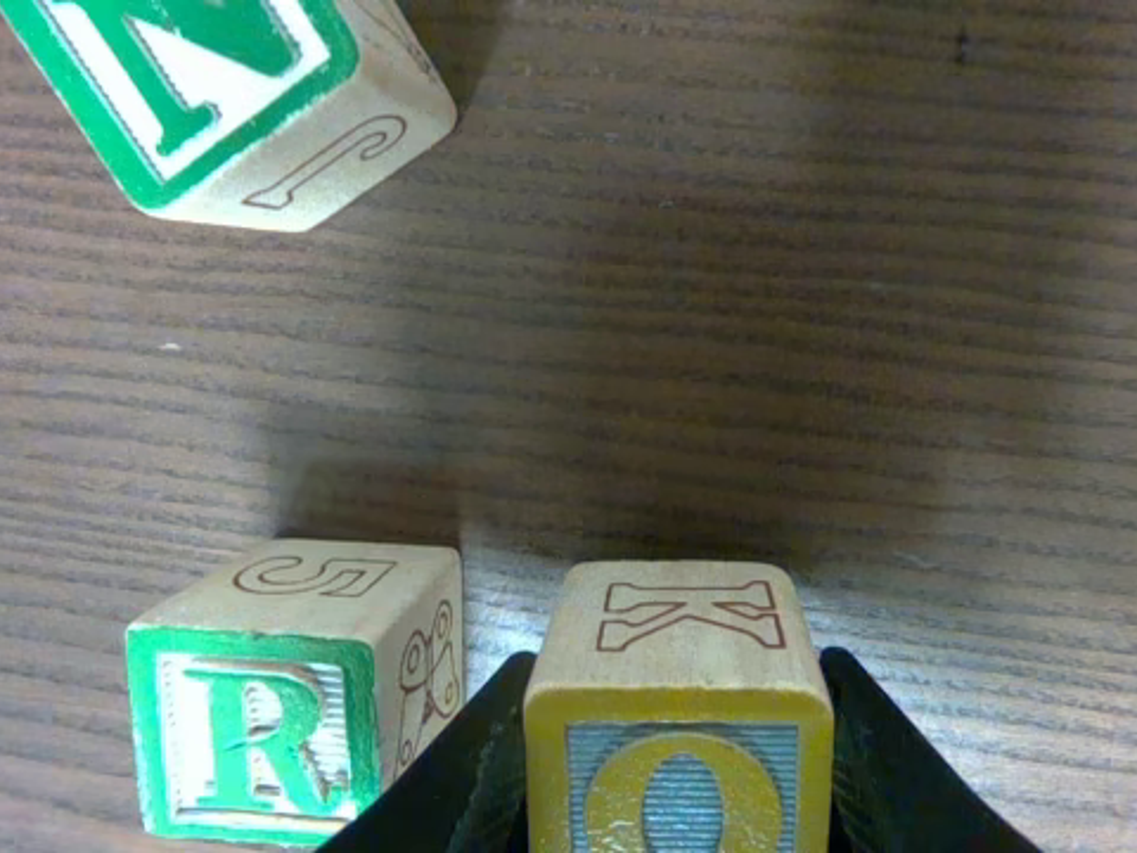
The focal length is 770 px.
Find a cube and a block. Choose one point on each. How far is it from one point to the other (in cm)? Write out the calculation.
Cube: at (257, 105), depth: about 7.6 cm
Block: at (676, 714), depth: about 7.4 cm
Gap in the image plane: about 7.3 cm
Depth gap = 7.6 - 7.4 = 0.2 cm
Straight-line distance = sqrt(gap in the image plane^2 + depth gap^2) = sqrt(7.3^2 + 0.2^2) = 7.3 cm
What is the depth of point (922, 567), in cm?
11.1
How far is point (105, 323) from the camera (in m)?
0.113
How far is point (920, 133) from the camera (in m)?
0.100
